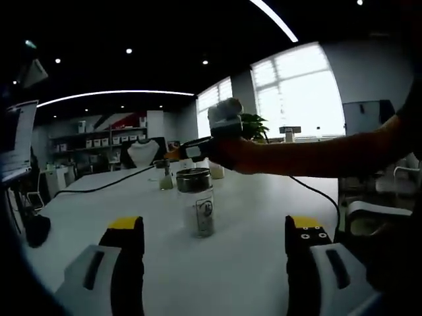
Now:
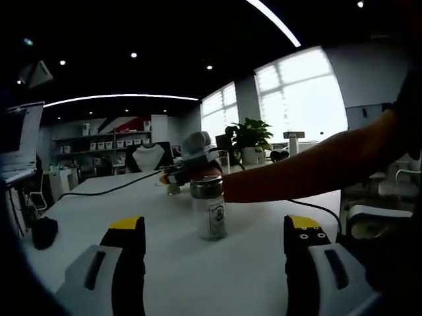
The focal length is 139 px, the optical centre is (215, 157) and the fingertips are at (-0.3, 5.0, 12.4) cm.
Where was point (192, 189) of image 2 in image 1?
[179, 182]
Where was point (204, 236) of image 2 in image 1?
[193, 233]
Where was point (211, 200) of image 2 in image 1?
[198, 194]
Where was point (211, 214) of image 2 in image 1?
[198, 210]
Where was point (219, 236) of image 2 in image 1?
[207, 232]
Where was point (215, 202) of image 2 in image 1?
[203, 196]
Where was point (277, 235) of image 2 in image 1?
[274, 232]
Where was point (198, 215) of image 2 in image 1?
[184, 211]
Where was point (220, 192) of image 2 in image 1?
[208, 186]
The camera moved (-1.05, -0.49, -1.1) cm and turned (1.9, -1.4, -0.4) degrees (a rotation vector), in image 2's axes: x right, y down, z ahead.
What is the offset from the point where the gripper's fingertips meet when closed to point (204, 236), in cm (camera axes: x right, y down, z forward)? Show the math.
In image 1: (193, 233)
Lens distortion: too large to triangulate
Depth: about 16.9 cm
Right of the camera: about -1.5 cm
Down from the camera: about 11.0 cm
From the fingertips = (right, down, depth) - fingertips = (-1.5, 11.0, 16.9) - (-0.3, 5.0, 12.4) = (-1.2, 6.0, 4.5) cm
Would the fingertips close on that exact spot? no
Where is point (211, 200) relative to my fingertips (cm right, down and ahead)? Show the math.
In image 1: (198, 194)
Lens distortion: small
With the camera's turn undone = (198, 194) rotated by (-1.9, 1.4, 0.4) degrees = (201, 199)
Disparity in x = 201 - 211 = -10 px
Pixels from centre = 201 - 215 = -14 px
Depth = (focal length * move right - pixels from centre * move ahead) / disparity = (139 * (-1.05) - (-14) * (-1.1)) / (-10) = (-145.95 - 15.4) / (-10) = -161.35 / (-10) = 16.1 cm
Right of the camera: about -0.5 cm
Down from the camera: about 5.2 cm
From the fingertips = (right, down, depth) - fingertips = (-0.5, 5.2, 16.1) - (-0.3, 5.0, 12.4) = (-0.2, 0.2, 3.7) cm
Would the fingertips close on that exact spot? no
